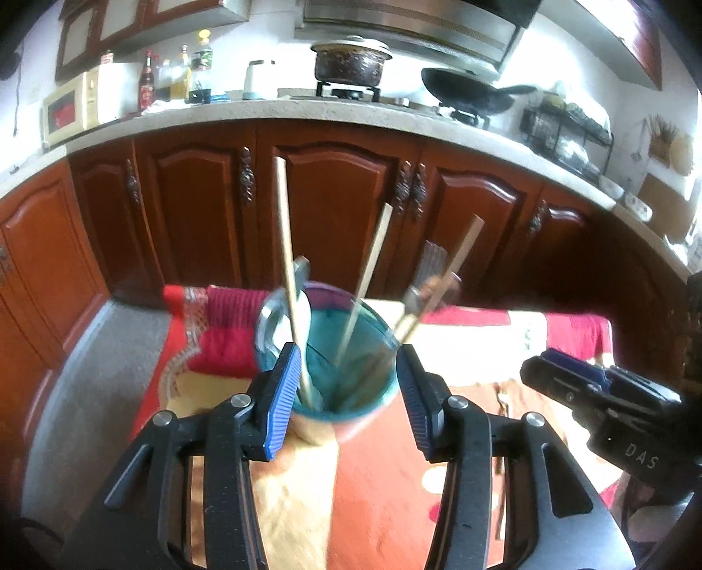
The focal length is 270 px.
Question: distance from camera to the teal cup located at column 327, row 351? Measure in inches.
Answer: 10

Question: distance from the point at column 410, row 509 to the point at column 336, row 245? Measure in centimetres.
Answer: 66

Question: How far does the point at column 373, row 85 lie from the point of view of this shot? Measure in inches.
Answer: 25

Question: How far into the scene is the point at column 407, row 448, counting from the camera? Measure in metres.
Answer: 0.26

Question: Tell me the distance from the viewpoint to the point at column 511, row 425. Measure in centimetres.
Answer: 7

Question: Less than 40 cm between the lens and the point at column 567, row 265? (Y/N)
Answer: N

